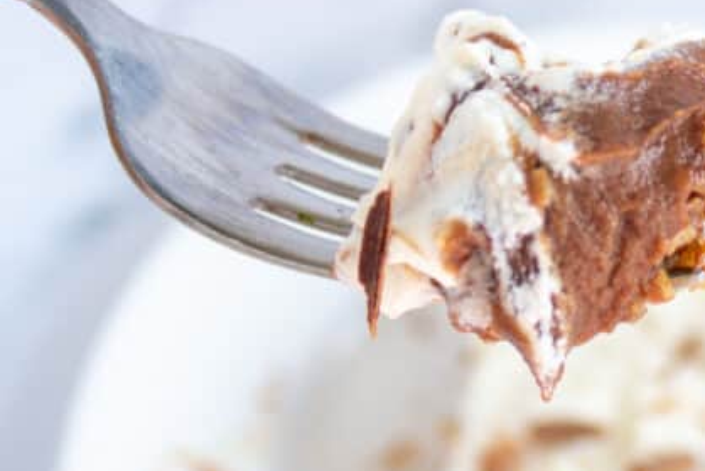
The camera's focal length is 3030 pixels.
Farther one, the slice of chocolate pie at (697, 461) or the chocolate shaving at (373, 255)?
slice of chocolate pie

